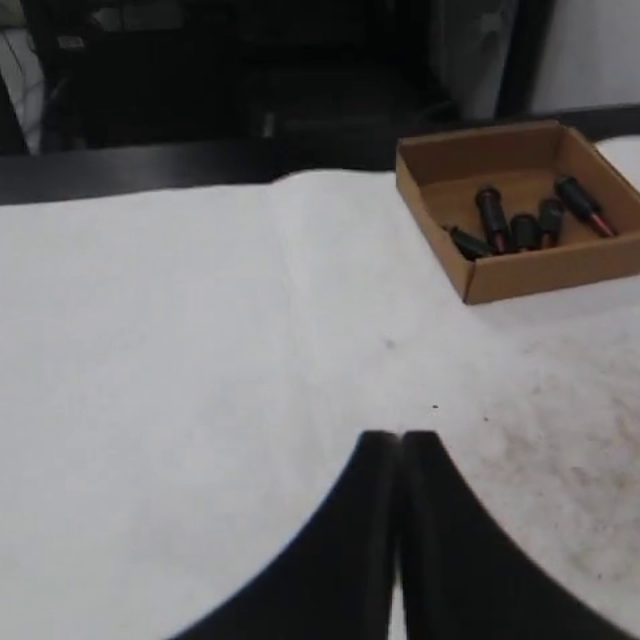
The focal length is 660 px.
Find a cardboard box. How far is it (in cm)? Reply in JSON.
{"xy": [443, 167], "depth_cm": 55.2}
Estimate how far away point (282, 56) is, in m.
2.04
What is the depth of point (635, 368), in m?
0.42
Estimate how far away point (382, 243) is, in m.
0.50
